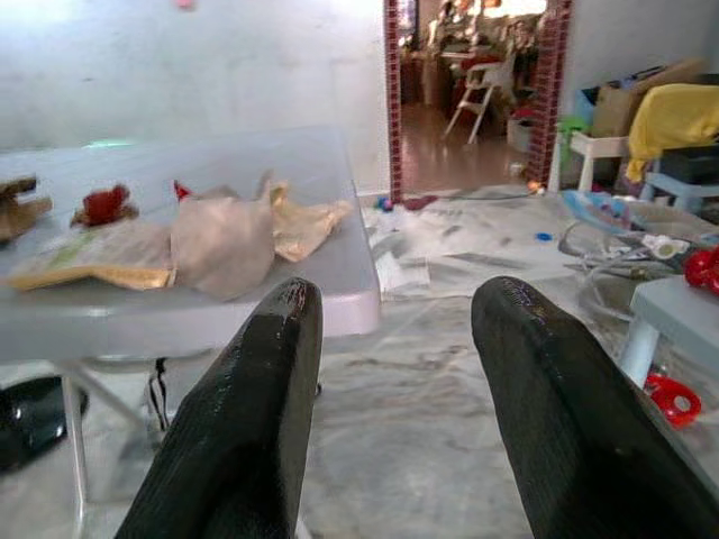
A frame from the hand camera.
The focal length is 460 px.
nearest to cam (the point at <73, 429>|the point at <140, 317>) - the point at <140, 317>
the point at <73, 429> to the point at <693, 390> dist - 145.5 centimeters
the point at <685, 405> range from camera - 109.4 centimeters
